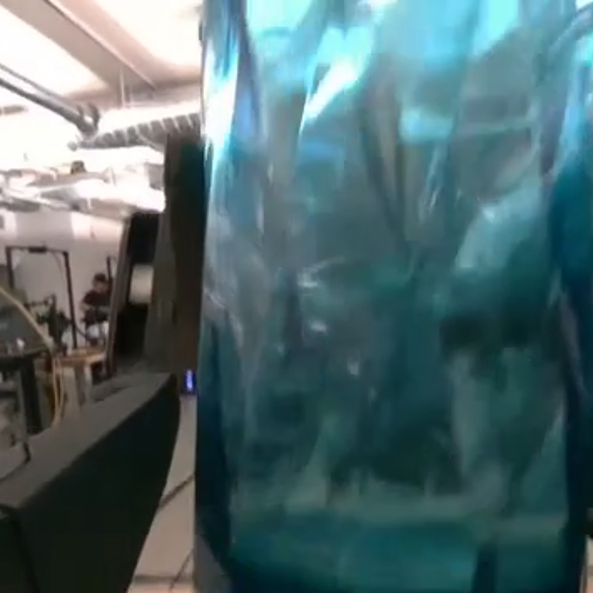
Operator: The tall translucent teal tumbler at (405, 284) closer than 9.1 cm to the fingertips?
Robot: Yes
